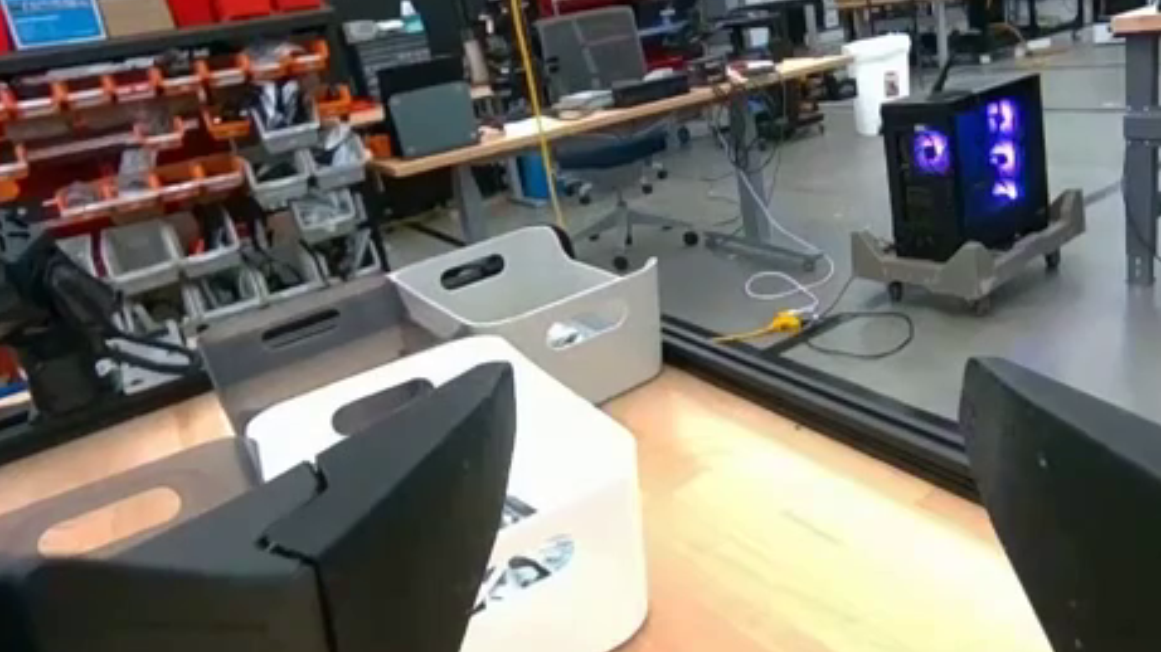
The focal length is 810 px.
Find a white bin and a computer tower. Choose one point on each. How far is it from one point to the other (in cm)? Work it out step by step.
White bin: at (577, 313), depth ~ 52.2 cm
Computer tower: at (968, 174), depth ~ 249.3 cm
Offset across the image ~ 104.2 cm
Depth offset = 249.3 - 52.2 = 197.1 cm
Distance = sqrt(offset across the image**2 + depth offset**2) = sqrt(104.2**2 + 197.1**2) = 222.9 cm
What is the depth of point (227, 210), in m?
2.078
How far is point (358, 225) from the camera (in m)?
2.221
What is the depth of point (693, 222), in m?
3.523
